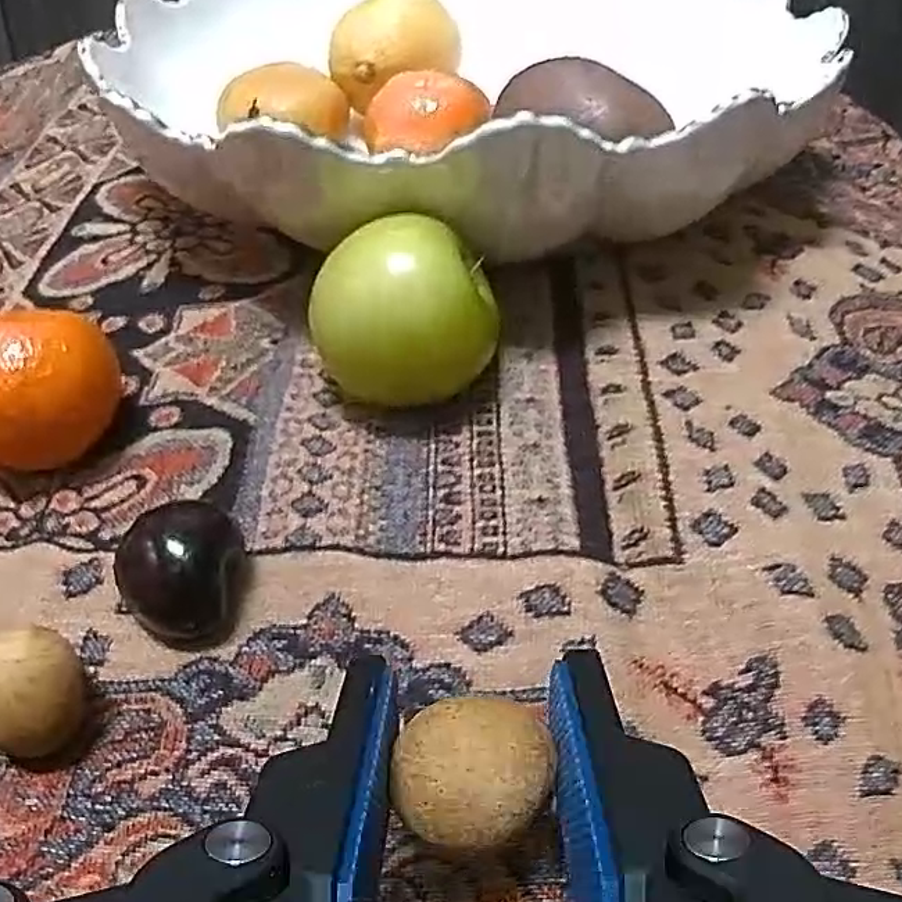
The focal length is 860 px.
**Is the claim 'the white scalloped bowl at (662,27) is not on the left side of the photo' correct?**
yes

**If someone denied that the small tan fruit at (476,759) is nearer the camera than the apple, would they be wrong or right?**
wrong

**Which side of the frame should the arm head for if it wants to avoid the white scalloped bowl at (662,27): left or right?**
left

